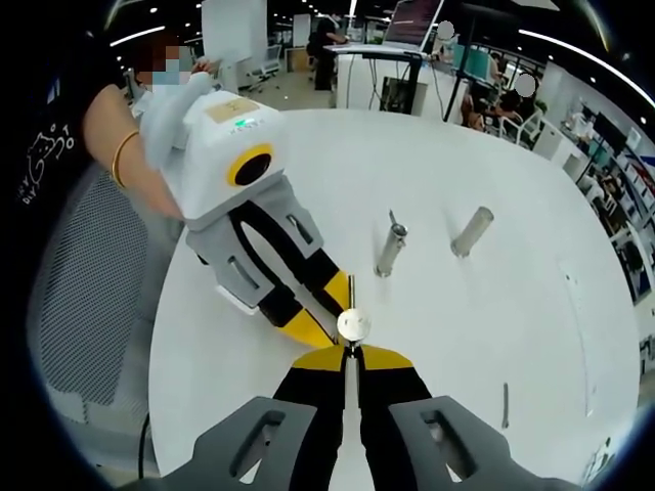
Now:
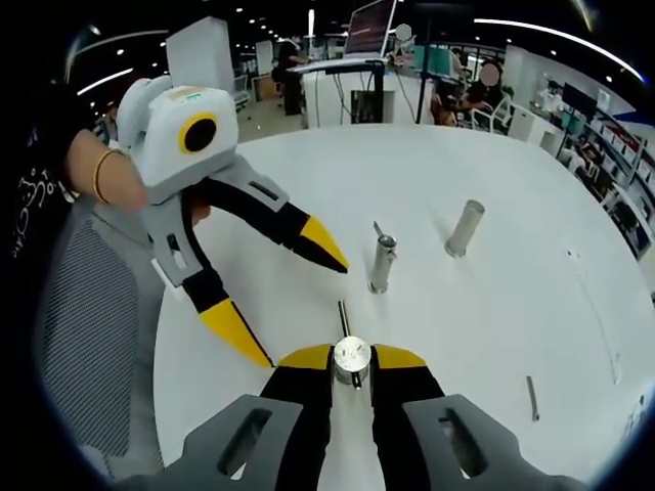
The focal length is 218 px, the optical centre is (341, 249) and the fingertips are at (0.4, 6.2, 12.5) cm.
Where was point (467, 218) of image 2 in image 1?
[476, 222]
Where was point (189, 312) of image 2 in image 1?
[200, 272]
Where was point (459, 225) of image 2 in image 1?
[467, 228]
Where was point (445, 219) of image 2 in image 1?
[456, 219]
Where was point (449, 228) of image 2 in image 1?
[458, 228]
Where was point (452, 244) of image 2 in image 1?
[458, 244]
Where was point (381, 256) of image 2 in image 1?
[391, 242]
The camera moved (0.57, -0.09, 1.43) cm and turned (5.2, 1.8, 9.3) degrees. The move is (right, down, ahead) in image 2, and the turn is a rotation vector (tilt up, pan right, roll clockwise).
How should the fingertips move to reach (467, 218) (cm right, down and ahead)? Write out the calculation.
Same point in image 1: (476, 222)
Lens distortion: too large to triangulate
Depth by eye ≈ 18.0 cm
Right of the camera ≈ 11.9 cm
Down from the camera ≈ -3.0 cm
Offset = (right, down, depth) - fingertips = (11.9, -3.0, 18.0) - (0.4, 6.2, 12.5) = (11.5, -9.2, 5.5) cm
If I closed now, would that point be between the fingertips? no
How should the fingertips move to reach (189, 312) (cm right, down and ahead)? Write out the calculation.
Same point in image 1: (200, 272)
Lens distortion: too large to triangulate
Depth by eye ≈ 17.8 cm
Right of the camera ≈ -15.7 cm
Down from the camera ≈ 6.5 cm
Offset = (right, down, depth) - fingertips = (-15.7, 6.5, 17.8) - (0.4, 6.2, 12.5) = (-16.1, 0.3, 5.3) cm
If I closed now, would that point be between the fingertips? no
